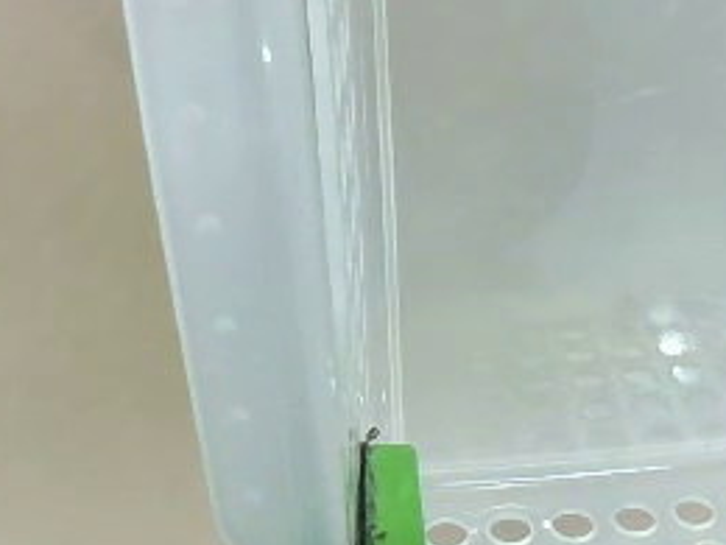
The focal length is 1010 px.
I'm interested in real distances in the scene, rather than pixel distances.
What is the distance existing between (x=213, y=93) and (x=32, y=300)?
0.17 m

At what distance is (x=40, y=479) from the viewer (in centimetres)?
25.8

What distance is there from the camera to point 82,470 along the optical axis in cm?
25.4

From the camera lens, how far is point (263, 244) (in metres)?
0.08

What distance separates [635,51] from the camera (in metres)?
0.18

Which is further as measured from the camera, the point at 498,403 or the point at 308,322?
the point at 498,403

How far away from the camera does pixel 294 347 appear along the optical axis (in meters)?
0.09

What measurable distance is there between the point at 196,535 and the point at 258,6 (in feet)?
0.69

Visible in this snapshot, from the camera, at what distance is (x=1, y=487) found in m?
0.26

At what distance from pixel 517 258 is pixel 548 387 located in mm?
34

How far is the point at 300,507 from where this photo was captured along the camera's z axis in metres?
0.10

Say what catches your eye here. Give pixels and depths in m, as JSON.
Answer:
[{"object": "basket", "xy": [263, 85], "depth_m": 0.076}]

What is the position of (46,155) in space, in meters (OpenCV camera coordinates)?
(-0.068, -0.025, 0.208)

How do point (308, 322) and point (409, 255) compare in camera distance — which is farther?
point (409, 255)

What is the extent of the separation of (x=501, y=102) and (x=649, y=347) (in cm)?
6.6

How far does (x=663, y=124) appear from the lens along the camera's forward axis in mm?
189

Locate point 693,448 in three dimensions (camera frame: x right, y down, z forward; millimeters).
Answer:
(77, 42, 227)
